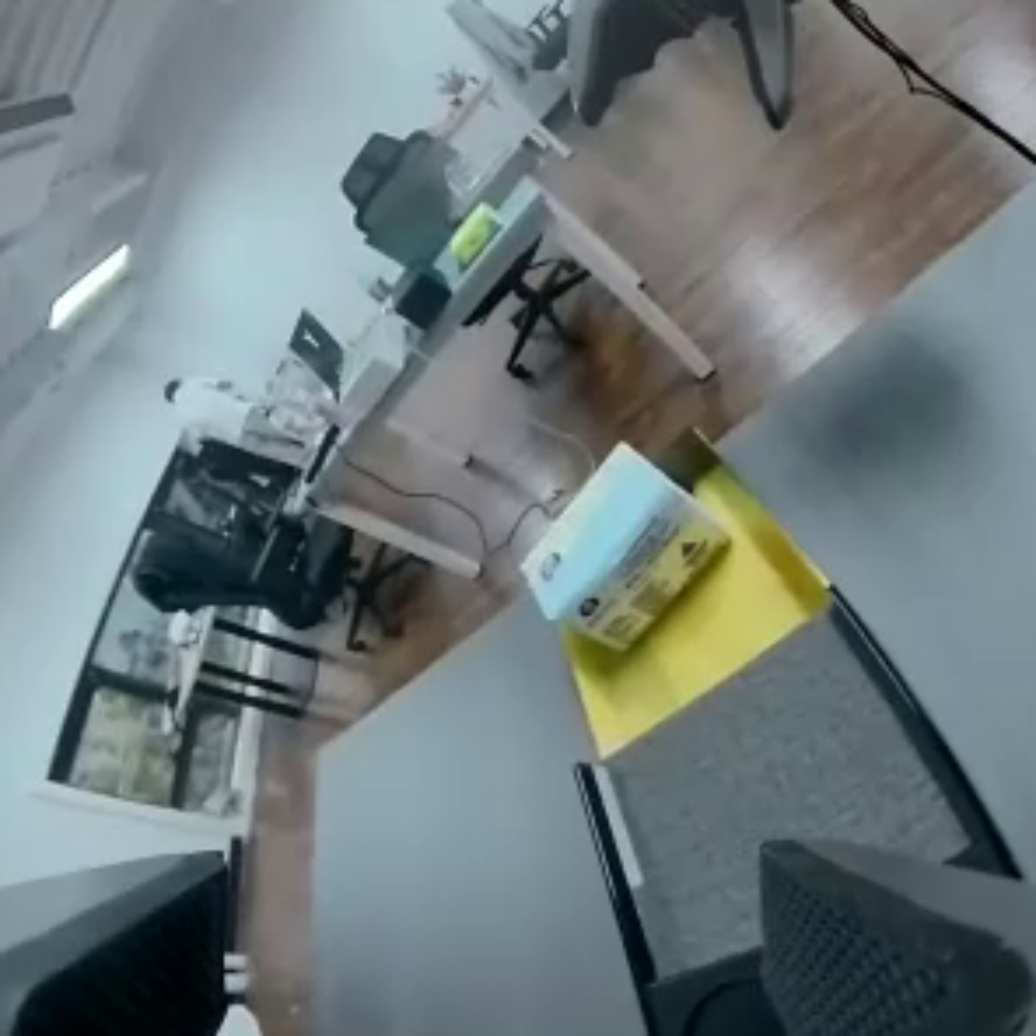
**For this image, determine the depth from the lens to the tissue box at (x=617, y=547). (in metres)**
I'd say 0.355 m.

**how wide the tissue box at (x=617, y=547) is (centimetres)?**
I'd put it at 12.7 cm.

